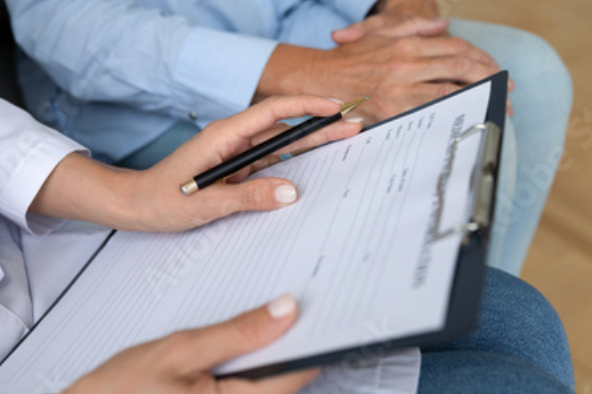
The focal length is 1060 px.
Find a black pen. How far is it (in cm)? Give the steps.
Pixel: (265, 149)
Edges: (181, 192), (367, 98)
Size in the image = √((367 - 181)² + (192 - 98)²) = 208 px
Physical size ≈ 11.4 cm
Distance from the camera = focal length · physical size / size in the image = 1060 · 11.4 / 208 = 58.1 cm
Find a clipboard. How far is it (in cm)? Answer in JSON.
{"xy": [442, 230], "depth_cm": 45.4}
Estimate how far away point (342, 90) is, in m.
0.747
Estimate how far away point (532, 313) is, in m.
0.609
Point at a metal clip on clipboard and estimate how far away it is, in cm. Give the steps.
Pixel: (477, 182)
Edges: (457, 233), (489, 122)
Size in the image = √((489 - 457)² + (233 - 122)²) = 116 px
Physical size ≈ 5.1 cm
Distance from the camera = focal length · physical size / size in the image = 1060 · 5.1 / 116 = 46.6 cm
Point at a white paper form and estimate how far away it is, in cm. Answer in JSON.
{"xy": [276, 256], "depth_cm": 51.4}
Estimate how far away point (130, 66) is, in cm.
73.8
